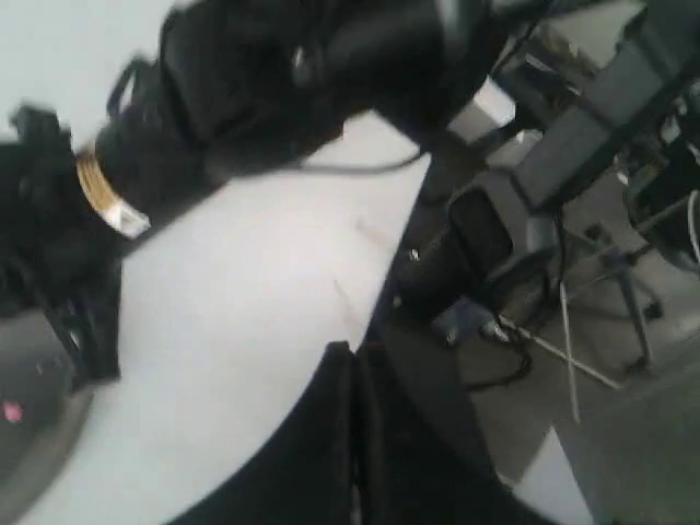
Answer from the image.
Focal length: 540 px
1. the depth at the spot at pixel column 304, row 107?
It's about 8.5in away.
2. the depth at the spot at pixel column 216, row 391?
It's about 17.2in away.
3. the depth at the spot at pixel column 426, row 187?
It's about 29.3in away.
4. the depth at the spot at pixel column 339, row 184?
It's about 25.9in away.
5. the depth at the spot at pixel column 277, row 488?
It's about 2.6in away.
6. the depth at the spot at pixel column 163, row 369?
It's about 16.8in away.
